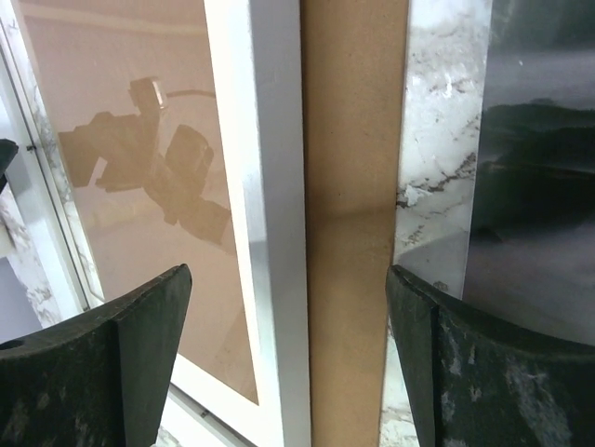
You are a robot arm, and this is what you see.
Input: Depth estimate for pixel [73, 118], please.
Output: 27.5 centimetres
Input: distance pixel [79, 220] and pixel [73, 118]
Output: 10.8 centimetres
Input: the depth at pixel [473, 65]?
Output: 10.5 centimetres
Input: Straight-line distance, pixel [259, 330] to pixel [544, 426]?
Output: 13.5 centimetres
